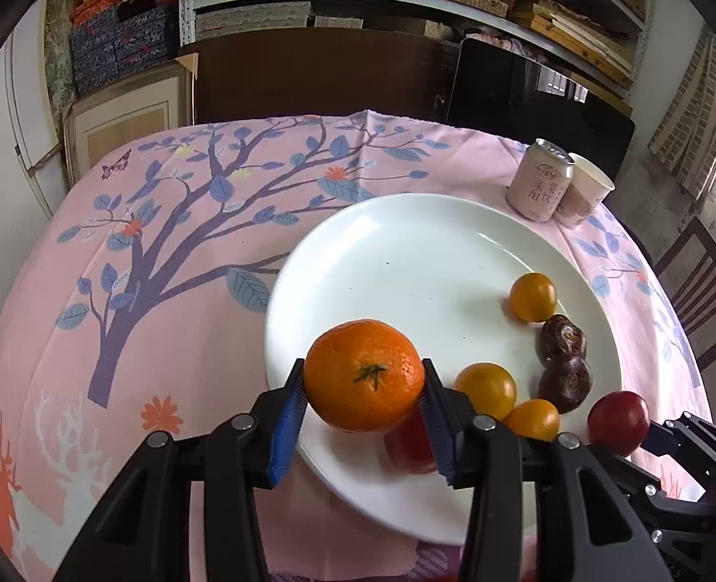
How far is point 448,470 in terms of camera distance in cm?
6.7

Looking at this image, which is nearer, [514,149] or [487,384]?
[487,384]

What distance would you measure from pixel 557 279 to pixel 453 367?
0.445 ft

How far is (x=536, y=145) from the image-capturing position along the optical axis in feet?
0.841

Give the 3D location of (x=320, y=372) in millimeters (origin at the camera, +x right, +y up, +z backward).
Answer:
(-13, -27, -96)

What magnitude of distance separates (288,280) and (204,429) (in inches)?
4.08

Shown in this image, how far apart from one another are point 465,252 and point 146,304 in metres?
0.265

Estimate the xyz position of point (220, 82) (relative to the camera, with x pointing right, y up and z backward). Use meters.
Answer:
(-0.461, 0.696, -0.719)

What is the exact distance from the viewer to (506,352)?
187mm

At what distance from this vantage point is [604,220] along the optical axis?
32.3 centimetres

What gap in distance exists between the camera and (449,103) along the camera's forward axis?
840mm

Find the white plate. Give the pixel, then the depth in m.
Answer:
(414, 248), 0.234 m

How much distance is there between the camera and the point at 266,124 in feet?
1.204

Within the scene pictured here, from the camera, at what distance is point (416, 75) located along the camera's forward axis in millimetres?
783

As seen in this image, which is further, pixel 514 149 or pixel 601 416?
pixel 514 149

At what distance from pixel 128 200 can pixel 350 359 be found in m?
0.343

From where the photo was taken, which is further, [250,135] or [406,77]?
[406,77]

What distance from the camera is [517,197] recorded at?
0.300 m
